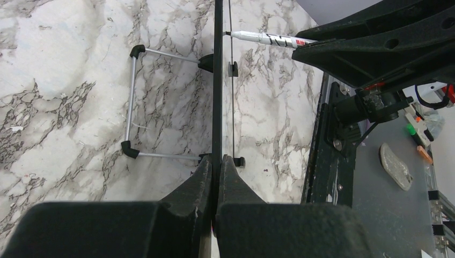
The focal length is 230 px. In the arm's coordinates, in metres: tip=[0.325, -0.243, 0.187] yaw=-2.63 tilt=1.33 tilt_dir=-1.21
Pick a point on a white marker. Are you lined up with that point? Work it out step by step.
White marker: pixel (286, 41)
Where the gripper would land, going straight down: (151, 196)
Offset right in the image: about 0.064 m
Offset up in the image: about 0.124 m
Image right, in the arm's axes = (cos(yaw), sin(yaw)) = (cos(-2.63), sin(-2.63)) = (-0.872, -0.490)
Image up, in the arm's axes = (-sin(yaw), cos(yaw)) = (0.490, -0.872)
Move = offset right * image right + offset up * image up = 0.064 * (-0.872, -0.490) + 0.124 * (0.490, -0.872) = (0.005, -0.139) m
Target = tip + move = (0.325, -0.243) + (0.005, -0.139) = (0.330, -0.382) m
Distance to move = sqrt(0.005^2 + (-0.139)^2) = 0.139 m
Lined up (within 0.02 m)? 0.139 >= 0.02, so no
